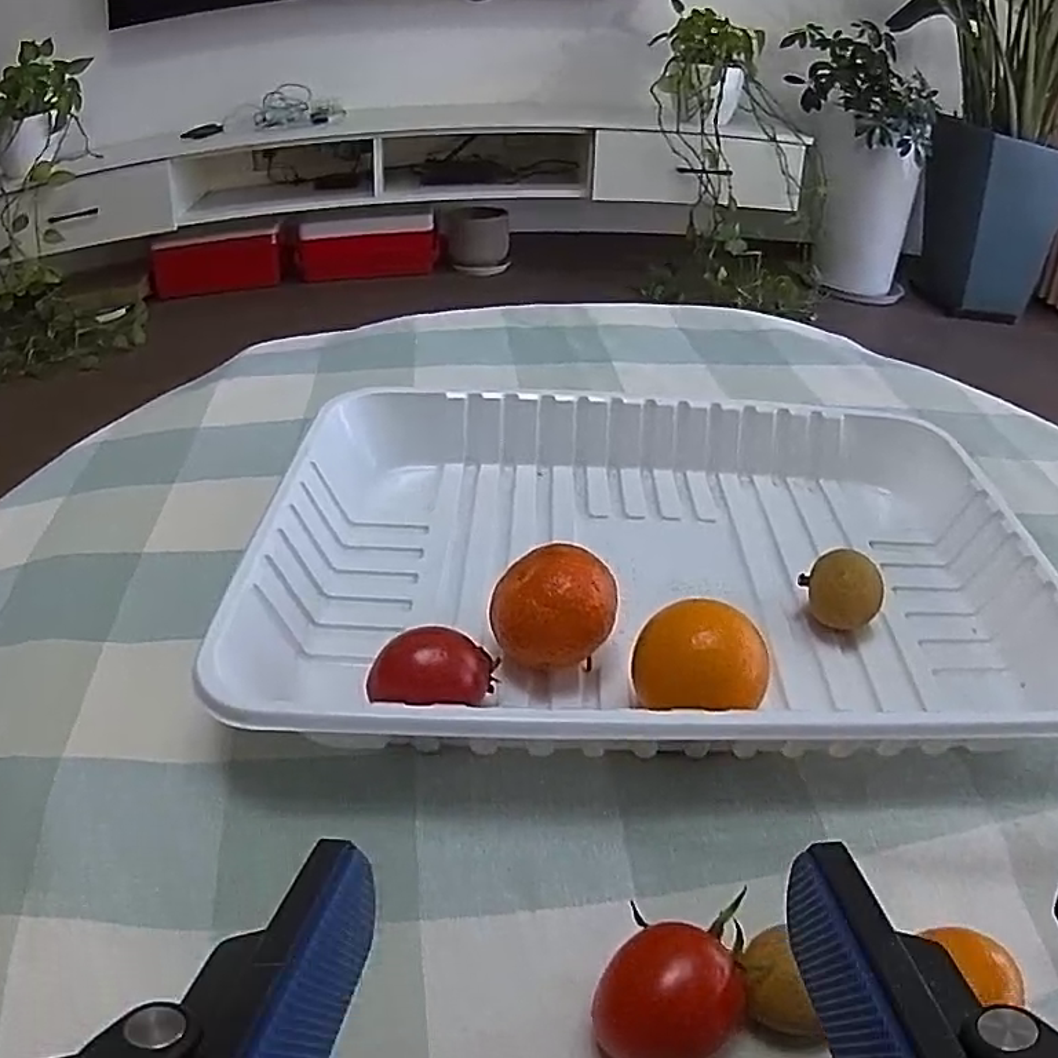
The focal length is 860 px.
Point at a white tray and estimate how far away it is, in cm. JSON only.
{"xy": [1047, 644], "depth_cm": 26.5}
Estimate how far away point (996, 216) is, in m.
1.866
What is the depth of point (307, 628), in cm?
27.3
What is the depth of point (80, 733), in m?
0.231
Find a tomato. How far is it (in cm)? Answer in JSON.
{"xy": [430, 667], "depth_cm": 22.6}
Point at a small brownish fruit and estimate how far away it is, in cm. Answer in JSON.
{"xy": [843, 588], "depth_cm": 27.7}
